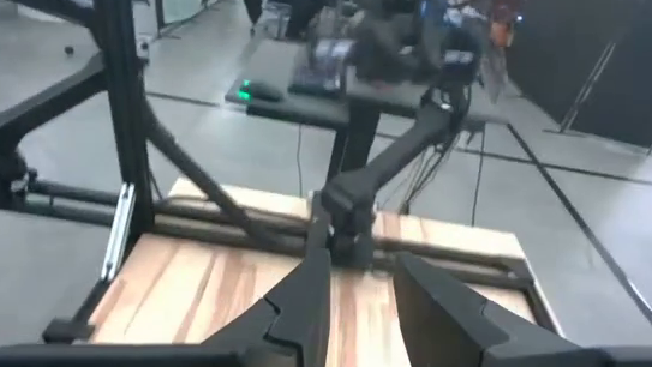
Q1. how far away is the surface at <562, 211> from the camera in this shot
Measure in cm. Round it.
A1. Roughly 294 cm from the viewpoint.

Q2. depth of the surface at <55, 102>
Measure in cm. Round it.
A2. It's about 68 cm away.

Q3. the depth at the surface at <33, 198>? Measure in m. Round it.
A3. Roughly 0.74 m.

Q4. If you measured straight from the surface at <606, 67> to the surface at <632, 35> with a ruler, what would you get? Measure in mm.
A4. It comes to 304 mm.

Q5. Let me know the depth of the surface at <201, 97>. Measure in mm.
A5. I'd say 3649 mm.

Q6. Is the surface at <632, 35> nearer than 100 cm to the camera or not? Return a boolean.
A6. False

